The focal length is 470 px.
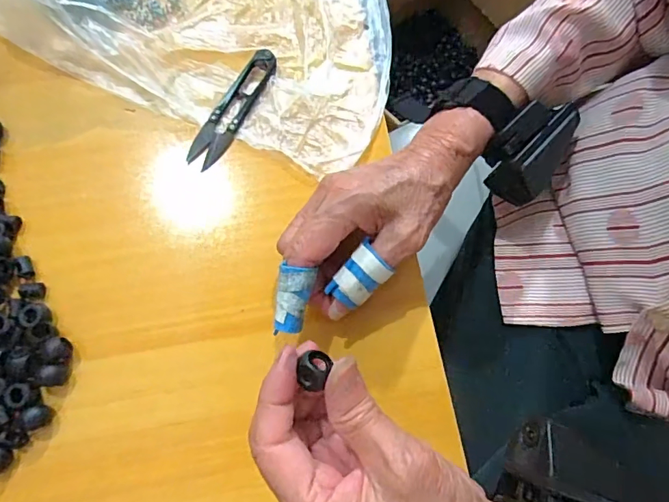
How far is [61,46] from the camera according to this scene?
346 mm

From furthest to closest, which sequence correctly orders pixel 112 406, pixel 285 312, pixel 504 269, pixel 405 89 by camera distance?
pixel 405 89 > pixel 504 269 > pixel 112 406 > pixel 285 312

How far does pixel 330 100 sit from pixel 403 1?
0.63m

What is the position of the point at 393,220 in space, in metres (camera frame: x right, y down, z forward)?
(0.034, -0.018, 0.269)

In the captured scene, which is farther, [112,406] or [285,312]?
[112,406]

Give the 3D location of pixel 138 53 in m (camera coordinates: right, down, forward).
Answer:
(-0.137, -0.138, 0.327)

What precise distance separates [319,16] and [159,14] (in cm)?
12.4

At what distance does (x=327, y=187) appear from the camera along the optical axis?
0.27 m

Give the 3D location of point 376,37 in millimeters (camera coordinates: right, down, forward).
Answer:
(33, -168, 368)

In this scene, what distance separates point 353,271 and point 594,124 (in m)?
0.19

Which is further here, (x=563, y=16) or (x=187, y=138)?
(x=187, y=138)

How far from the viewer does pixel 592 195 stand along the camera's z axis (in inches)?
11.69

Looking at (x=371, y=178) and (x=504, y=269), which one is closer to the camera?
(x=371, y=178)

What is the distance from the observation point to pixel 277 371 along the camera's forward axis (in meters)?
0.20

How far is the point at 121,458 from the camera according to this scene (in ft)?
0.93

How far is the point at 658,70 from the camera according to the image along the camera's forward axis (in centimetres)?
29.1

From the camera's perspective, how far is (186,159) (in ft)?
1.09

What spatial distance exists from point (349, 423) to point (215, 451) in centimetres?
12.4

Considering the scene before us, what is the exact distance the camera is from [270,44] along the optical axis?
0.36 m

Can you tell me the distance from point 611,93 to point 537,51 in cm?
6.2

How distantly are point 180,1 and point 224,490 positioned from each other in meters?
0.35

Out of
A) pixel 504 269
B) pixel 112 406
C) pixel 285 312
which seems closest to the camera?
pixel 285 312

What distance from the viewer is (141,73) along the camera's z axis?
33.0 centimetres
